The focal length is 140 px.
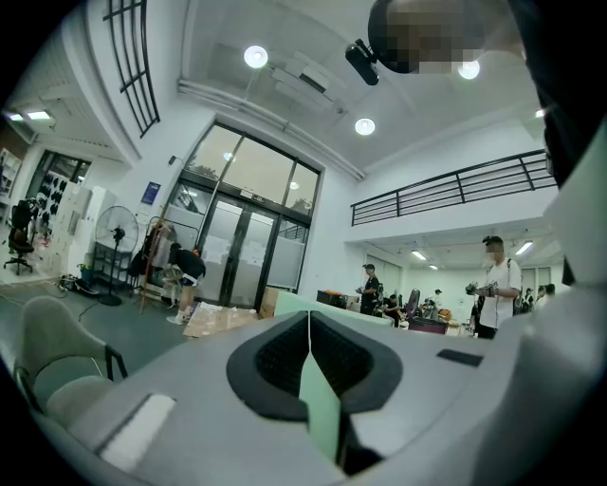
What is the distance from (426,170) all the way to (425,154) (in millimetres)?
543

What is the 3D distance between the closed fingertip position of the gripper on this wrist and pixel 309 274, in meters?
3.38

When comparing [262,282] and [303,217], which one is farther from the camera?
[303,217]

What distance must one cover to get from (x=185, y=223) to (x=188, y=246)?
49.1 cm

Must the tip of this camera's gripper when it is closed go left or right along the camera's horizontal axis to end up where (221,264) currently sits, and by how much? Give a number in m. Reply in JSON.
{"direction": "left", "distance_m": 1.717}

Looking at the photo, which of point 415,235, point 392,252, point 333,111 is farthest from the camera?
point 392,252

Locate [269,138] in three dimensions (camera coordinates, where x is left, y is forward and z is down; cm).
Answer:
(90.0, 318.5, -269.7)

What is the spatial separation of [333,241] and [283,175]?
2244mm

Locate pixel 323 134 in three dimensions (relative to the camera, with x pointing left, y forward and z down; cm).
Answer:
(-58.6, 372.4, -326.8)

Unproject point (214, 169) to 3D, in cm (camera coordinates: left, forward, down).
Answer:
(203.2, 273.0, -164.4)

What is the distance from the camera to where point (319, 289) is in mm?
3511

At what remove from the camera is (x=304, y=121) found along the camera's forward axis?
3.44m

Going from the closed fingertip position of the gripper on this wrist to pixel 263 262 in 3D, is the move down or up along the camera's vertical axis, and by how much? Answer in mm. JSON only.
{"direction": "down", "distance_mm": 408}

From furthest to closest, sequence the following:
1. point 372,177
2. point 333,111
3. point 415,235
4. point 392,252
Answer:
point 392,252 > point 372,177 > point 333,111 > point 415,235

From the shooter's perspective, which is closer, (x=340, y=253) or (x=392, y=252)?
(x=340, y=253)

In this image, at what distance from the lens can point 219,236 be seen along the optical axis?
2.72 metres

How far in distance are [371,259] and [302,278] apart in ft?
8.78

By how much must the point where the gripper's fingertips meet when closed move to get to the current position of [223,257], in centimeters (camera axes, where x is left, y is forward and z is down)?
(168.4, 260.5, 27.4)

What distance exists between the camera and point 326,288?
11.904 ft

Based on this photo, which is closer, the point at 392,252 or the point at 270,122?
the point at 270,122

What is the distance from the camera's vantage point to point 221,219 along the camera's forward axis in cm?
275.4

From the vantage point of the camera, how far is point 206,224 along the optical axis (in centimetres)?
259.6

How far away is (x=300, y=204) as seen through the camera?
3.76 metres

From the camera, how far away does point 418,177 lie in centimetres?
264.7

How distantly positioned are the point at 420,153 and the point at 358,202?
219.3 centimetres

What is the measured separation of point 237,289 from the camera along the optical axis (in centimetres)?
278.8

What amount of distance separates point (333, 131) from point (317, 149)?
957 millimetres
